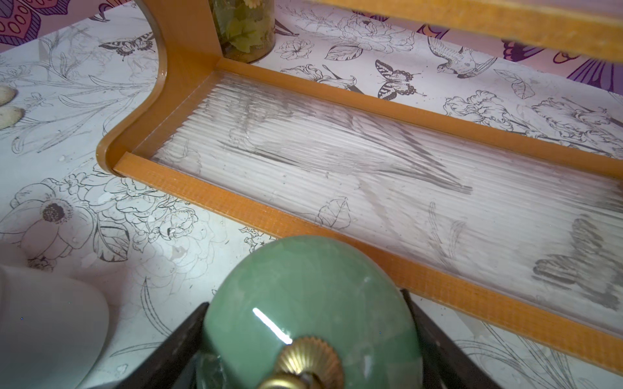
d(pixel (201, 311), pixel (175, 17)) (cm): 26.5
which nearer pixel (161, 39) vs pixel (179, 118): pixel (161, 39)
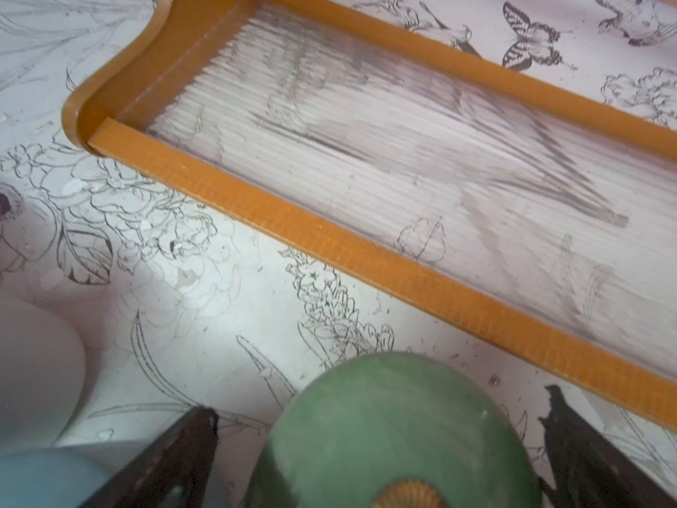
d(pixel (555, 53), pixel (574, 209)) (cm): 15.6
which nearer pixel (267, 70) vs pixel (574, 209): pixel (574, 209)
